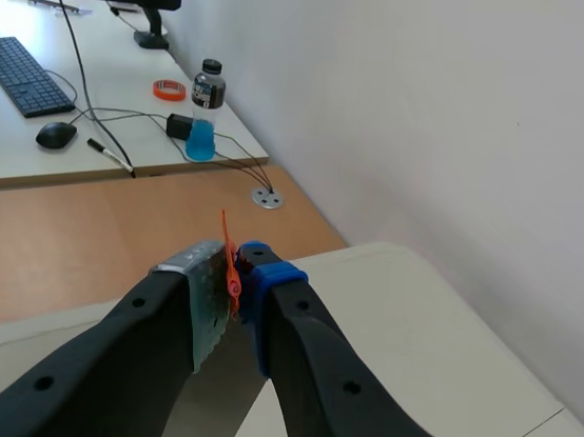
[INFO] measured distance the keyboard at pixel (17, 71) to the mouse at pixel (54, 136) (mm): 322
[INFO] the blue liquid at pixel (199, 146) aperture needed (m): 0.06
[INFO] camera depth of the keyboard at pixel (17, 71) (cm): 102
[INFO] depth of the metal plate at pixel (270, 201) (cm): 95
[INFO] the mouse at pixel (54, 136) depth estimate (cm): 86
